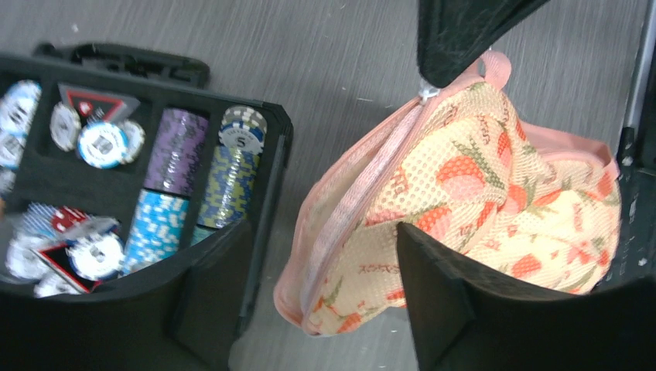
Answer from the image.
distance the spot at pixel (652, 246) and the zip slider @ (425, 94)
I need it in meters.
0.36 meters
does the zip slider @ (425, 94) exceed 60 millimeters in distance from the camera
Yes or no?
yes
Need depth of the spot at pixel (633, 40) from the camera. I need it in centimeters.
36 centimeters
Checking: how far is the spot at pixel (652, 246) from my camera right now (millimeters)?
327 millimeters
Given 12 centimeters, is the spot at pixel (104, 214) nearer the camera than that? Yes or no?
no
